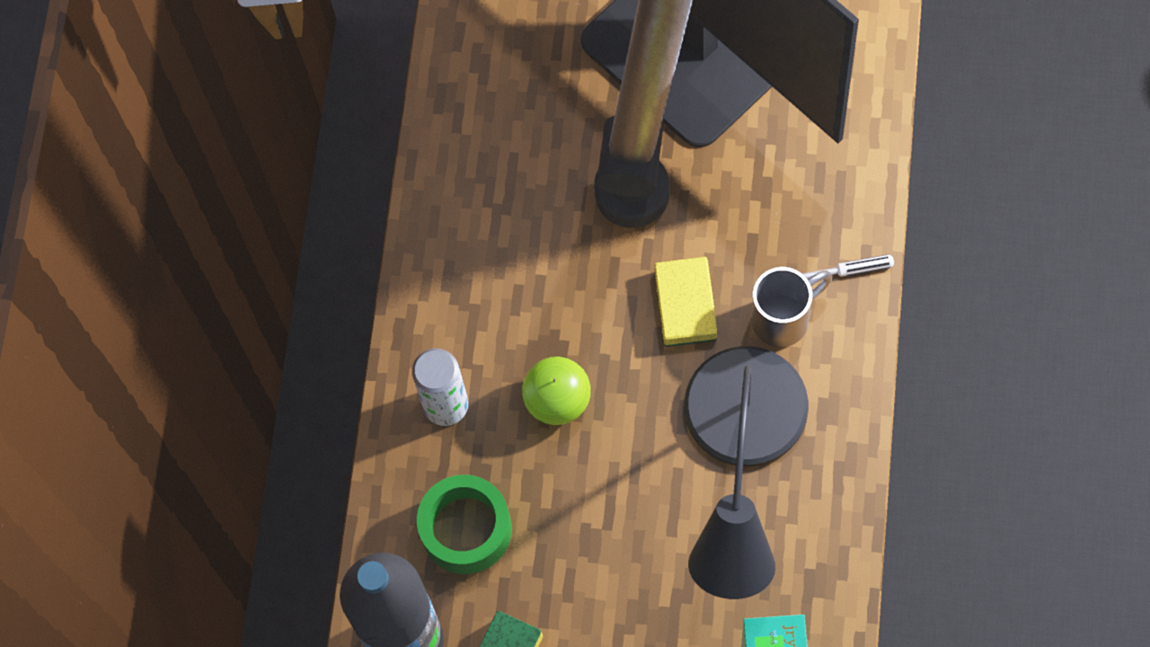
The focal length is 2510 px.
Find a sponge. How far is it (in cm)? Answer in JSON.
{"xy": [685, 302], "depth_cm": 295.6}
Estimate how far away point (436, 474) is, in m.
2.931
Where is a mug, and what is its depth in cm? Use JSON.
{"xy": [784, 305], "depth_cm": 297.7}
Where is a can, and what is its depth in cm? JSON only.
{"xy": [439, 386], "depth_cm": 282.6}
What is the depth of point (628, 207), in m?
2.994
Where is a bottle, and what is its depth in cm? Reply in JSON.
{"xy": [389, 604], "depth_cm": 260.6}
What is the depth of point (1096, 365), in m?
3.838
